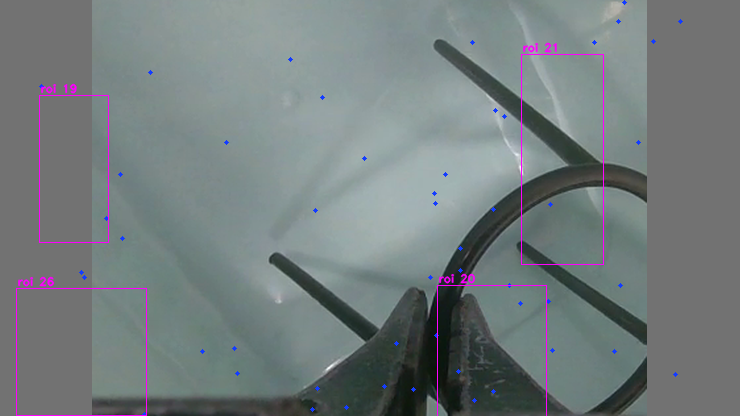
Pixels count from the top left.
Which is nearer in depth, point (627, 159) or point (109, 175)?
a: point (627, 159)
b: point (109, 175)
a
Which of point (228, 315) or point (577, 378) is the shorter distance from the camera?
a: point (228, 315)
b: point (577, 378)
b
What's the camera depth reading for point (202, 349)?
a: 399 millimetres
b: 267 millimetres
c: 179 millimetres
b
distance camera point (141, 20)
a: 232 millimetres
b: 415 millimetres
a
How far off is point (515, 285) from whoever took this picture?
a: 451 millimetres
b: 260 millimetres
b
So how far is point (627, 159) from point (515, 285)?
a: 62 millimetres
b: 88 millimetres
b
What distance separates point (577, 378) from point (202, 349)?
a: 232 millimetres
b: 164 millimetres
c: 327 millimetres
b
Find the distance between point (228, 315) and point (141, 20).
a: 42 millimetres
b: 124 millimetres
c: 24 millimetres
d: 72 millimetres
b
